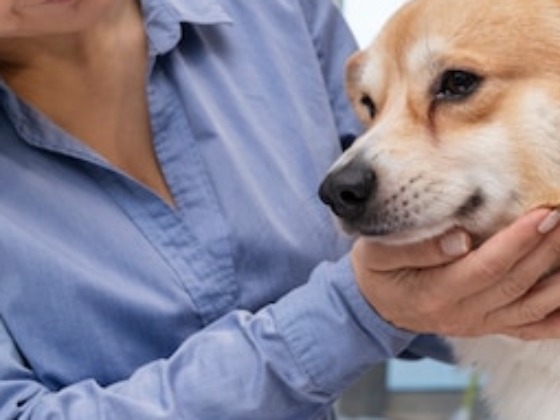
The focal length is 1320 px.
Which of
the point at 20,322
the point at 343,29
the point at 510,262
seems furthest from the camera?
the point at 343,29

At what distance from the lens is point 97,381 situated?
114cm

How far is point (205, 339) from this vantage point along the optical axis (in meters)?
1.05

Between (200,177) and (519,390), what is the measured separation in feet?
1.14

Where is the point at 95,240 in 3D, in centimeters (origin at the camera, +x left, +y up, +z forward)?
(16, -3, 115)

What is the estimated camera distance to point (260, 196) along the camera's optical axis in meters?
1.20

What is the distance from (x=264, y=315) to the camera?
1.04 metres

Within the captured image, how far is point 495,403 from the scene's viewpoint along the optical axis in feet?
3.59

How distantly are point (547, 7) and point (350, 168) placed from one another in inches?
9.3

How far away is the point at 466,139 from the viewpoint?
108 cm

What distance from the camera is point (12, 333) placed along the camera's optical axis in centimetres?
112

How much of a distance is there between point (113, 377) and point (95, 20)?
1.01 feet

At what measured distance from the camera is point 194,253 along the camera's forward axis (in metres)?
1.17

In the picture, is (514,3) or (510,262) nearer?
(510,262)

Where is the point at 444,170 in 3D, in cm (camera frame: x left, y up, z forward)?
(-13, 3, 105)

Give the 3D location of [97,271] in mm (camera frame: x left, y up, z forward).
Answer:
(153, -52, 1135)

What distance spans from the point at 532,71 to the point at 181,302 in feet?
1.18

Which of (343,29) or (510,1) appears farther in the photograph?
(343,29)

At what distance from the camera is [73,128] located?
4.00 feet

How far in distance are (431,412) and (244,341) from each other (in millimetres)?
1653

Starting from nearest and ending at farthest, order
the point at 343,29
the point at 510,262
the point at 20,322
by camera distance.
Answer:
1. the point at 510,262
2. the point at 20,322
3. the point at 343,29

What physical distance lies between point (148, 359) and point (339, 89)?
14.4 inches
